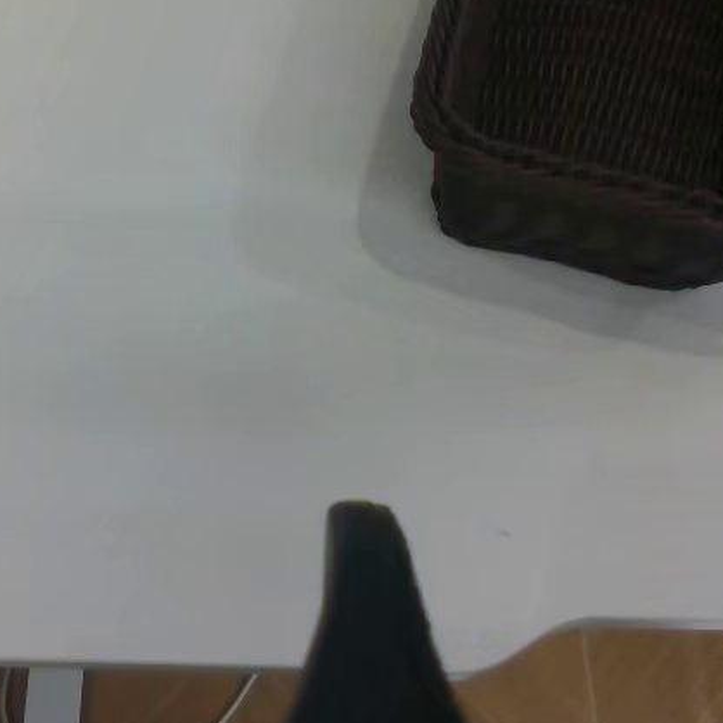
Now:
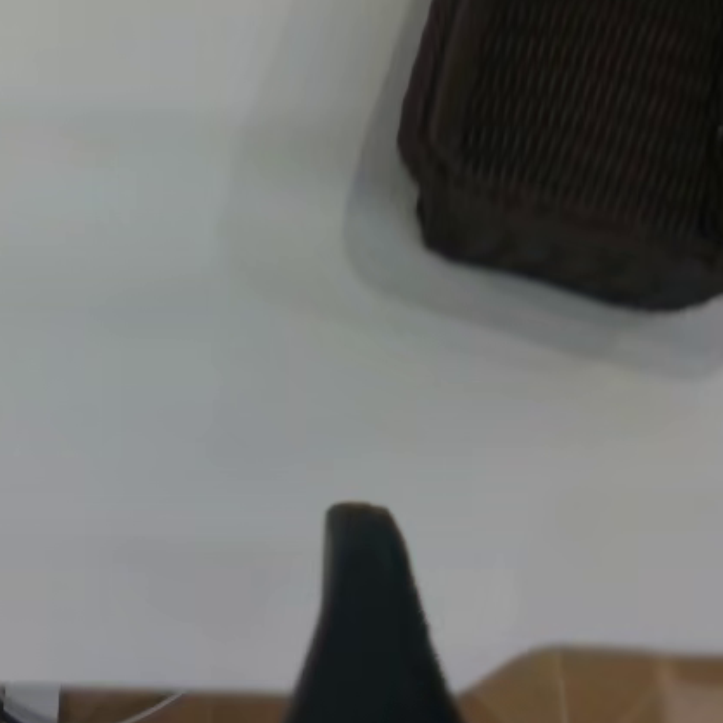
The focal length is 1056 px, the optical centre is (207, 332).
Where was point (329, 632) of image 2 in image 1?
on the gripper
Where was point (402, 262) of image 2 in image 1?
[415, 245]
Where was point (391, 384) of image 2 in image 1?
[407, 364]
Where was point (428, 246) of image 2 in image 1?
[442, 231]
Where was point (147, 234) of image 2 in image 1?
[159, 219]
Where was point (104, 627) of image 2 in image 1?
[114, 606]
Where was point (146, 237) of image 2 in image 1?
[157, 223]
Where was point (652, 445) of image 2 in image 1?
[678, 423]
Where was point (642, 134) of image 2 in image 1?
[655, 119]
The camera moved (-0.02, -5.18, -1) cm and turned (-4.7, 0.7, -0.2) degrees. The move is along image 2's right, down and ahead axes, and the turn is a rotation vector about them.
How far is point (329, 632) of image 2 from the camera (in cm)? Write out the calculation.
Match in image 1: it moves with the camera, so can't triangulate
Estimated depth ≈ 9.6 cm
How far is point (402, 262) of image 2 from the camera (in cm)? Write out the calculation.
Match in image 1: (415, 245)
Lens distortion: small
Corrected for the turn = (415, 245) rotated by (4.7, -0.7, 0.2) degrees = (404, 158)
Shift in y = 158 − 262 = -104 px
Pixels from centre = 158 − 332 = -174 px
Depth = (focal length × move down − pixels from centre × move ahead) / shift = (1056 × (-5.18) − (-174) × (-1)) / (-104) = (-5470.08 − 174) / (-104) = -5644.08 / (-104) = 54.3 cm
